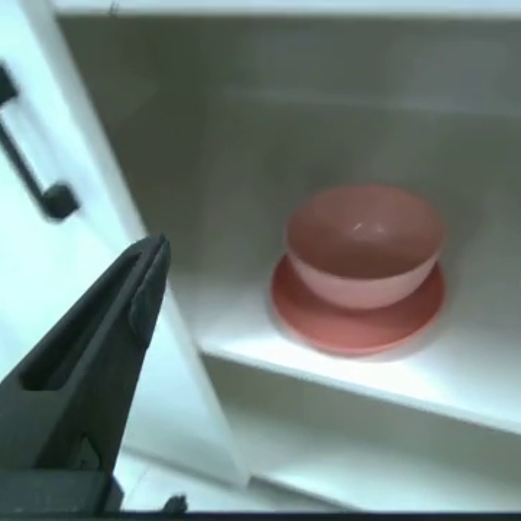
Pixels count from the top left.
- If this image were displayed normally, would the round pink bowl at 368,230 show up on the left or right half?
- right
- If the photo were rotated 360 degrees, which side would the pink plate at 348,332 end up on, left or right?
- right
